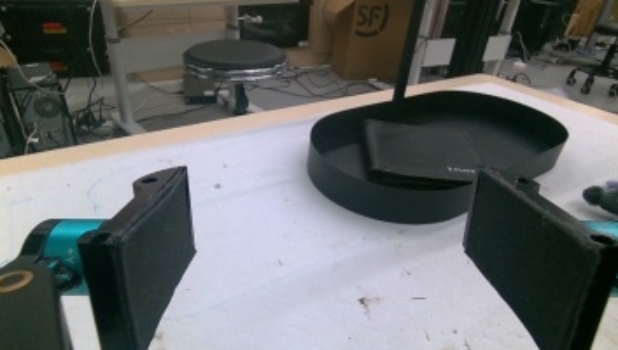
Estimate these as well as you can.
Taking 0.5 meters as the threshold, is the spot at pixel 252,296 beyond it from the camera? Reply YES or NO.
NO

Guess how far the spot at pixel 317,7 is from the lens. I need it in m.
Somewhere near 2.633 meters.

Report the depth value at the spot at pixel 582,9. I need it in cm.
It's about 362.6 centimeters away.

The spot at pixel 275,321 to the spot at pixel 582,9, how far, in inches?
~179.5 inches

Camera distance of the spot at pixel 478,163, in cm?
I'd estimate 35.1 centimeters.

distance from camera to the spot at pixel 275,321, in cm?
Estimated at 20.2 centimeters.

